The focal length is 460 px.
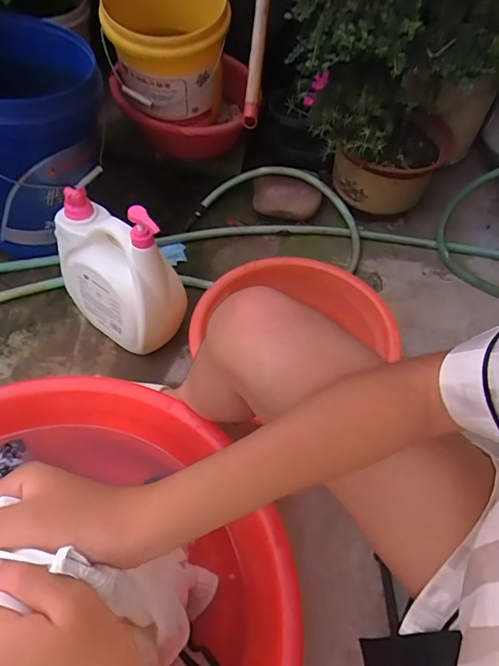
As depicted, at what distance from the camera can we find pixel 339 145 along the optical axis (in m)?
0.953

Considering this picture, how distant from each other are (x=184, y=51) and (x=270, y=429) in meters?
0.919

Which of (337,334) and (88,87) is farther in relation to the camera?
(88,87)

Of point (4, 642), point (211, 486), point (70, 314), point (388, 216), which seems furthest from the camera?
point (388, 216)

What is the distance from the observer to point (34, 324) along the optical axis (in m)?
0.937

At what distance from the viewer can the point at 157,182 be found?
1136 millimetres

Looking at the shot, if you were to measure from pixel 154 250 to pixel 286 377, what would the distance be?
1.427 feet

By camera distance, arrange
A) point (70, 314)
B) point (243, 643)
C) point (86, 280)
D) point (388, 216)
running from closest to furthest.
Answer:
point (243, 643) → point (86, 280) → point (70, 314) → point (388, 216)

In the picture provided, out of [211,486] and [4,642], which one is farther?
[211,486]

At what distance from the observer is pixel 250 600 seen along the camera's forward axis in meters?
0.571

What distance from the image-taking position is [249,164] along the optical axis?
1.158m

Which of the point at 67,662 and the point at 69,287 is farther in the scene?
the point at 69,287

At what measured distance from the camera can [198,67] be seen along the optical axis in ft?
3.254

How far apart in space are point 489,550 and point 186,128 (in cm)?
102.4

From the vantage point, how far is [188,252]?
1063mm

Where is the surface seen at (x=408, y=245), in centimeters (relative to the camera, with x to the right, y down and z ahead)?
(37.0, -20.3, 106.2)

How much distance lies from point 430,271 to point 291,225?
340 millimetres

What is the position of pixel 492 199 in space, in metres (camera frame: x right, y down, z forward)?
(0.602, -0.330, 1.131)

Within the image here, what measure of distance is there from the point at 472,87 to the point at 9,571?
41.48 inches

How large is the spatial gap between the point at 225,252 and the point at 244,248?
0.050 meters

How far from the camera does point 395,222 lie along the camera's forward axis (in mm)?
1106

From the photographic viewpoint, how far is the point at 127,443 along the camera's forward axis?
0.699 m

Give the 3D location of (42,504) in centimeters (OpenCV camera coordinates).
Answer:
(-11.2, 9.3, 24.8)
